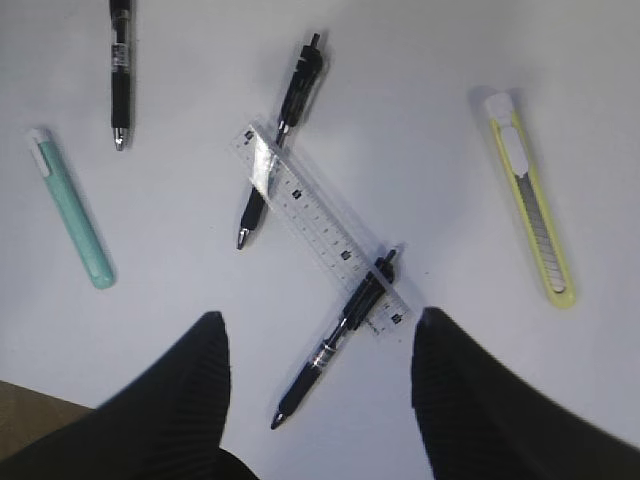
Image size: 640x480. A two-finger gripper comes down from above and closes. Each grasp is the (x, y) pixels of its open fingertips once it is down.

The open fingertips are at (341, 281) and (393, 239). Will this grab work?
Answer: No

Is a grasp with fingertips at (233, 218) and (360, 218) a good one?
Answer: Yes

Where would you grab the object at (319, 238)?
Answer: [[295, 253], [373, 234]]

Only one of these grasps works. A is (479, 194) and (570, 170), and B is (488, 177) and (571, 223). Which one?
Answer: A

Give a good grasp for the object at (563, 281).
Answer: [[497, 211], [564, 190]]

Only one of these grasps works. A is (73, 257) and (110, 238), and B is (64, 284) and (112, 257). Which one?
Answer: A

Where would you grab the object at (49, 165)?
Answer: [[55, 218], [92, 197]]

